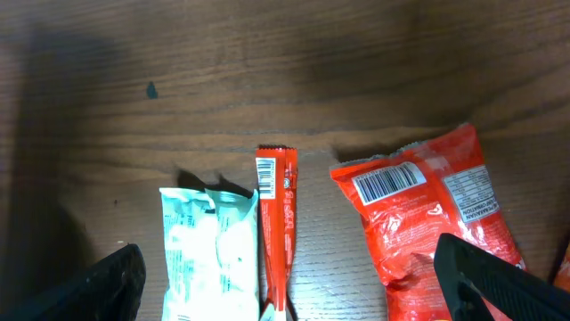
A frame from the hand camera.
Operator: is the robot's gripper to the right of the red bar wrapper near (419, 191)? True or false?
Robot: false
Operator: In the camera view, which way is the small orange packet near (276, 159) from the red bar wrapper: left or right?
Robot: left
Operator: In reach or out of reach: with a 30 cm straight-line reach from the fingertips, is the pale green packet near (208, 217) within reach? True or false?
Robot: true
